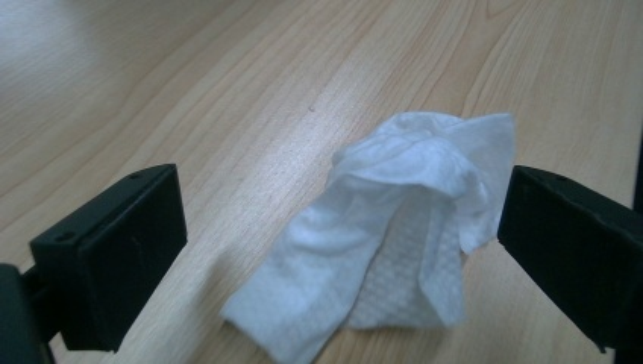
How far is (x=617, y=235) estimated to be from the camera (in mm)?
60

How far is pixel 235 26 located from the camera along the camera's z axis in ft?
0.588

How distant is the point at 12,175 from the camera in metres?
0.130

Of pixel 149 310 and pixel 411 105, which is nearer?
pixel 149 310

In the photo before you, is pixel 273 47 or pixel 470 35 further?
pixel 470 35

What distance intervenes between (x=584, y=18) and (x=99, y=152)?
293 mm

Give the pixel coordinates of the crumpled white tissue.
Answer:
(395,228)

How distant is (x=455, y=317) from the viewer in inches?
4.60

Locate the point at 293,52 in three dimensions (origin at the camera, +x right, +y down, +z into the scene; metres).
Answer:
(-0.015, -0.069, 0.175)

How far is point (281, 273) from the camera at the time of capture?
113 mm

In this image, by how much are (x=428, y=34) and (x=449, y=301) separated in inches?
5.95

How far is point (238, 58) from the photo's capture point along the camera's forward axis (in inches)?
6.66

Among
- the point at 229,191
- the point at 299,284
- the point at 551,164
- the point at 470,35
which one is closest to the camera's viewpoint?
the point at 299,284

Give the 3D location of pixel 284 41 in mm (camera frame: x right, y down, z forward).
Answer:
(-20, -76, 178)

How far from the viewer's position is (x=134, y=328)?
11.1cm

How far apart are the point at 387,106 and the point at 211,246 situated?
0.345ft

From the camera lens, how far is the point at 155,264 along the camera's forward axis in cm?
7.9

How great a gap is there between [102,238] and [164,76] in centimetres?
12.2
